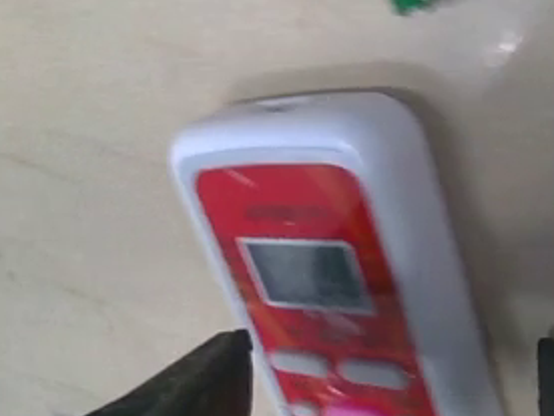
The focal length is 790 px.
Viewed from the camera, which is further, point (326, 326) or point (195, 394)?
point (326, 326)

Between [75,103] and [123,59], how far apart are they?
0.03 m

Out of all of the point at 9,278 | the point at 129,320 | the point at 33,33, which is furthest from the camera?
the point at 9,278

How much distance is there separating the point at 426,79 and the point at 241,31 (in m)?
0.04

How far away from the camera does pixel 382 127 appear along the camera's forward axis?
13.3cm

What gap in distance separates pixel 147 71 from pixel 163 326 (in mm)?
82

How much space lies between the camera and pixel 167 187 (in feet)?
0.64

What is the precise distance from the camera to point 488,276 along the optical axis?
0.14 meters

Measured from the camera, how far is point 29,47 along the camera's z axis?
20.3 cm

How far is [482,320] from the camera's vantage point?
0.15m

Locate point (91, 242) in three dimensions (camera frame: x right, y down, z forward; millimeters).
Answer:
(-50, 10, 232)

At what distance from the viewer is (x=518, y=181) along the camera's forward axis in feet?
0.43

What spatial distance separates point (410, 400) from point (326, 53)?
68mm

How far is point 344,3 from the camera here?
5.36 inches

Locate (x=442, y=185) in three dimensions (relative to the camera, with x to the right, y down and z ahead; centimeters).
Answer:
(3.0, -0.4, 14.2)

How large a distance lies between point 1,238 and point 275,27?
0.15 metres

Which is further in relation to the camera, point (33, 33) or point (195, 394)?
point (33, 33)

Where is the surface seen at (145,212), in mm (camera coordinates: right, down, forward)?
(-32, 1, 208)

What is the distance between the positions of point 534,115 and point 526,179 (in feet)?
0.04

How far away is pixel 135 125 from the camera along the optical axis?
0.19 meters

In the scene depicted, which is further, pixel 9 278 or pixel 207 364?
pixel 9 278

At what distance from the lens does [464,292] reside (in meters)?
0.15

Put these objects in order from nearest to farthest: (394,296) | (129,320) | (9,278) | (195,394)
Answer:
1. (195,394)
2. (394,296)
3. (129,320)
4. (9,278)
